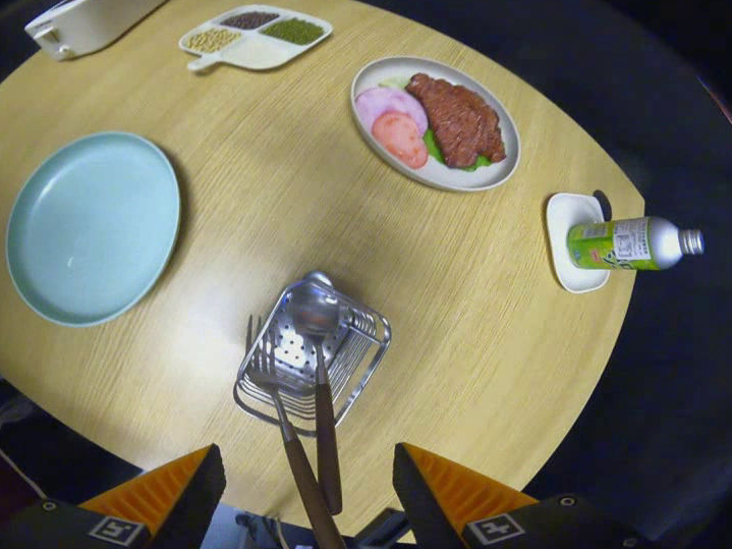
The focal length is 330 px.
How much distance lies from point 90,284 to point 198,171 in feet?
0.537

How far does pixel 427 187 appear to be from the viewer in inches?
13.35

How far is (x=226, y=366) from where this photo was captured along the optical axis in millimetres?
277

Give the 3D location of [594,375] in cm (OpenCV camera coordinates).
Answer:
(36.1, 15.5, 40.3)

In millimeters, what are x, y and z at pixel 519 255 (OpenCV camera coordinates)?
(182, -31, 366)

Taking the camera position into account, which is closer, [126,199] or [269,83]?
[126,199]

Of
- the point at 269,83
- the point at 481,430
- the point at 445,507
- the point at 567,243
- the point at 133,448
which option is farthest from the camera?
the point at 567,243

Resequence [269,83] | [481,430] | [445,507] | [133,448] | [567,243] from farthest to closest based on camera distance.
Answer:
[567,243], [481,430], [269,83], [133,448], [445,507]

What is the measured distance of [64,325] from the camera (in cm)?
21.1

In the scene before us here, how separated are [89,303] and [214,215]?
15.7 centimetres

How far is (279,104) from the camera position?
30.4cm

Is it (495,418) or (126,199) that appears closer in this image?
(126,199)

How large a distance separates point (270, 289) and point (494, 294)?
23.7cm

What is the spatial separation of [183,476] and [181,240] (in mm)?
246

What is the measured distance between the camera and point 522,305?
364 mm

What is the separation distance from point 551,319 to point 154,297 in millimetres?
449

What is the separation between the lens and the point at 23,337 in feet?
0.681

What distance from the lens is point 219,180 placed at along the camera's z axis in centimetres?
28.5

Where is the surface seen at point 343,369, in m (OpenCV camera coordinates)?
(-0.020, 0.101, 0.301)

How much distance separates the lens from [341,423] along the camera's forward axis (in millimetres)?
301

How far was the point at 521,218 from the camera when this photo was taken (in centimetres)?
37.1

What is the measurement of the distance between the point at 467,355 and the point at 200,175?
344 mm

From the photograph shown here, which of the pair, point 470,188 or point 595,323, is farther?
point 595,323
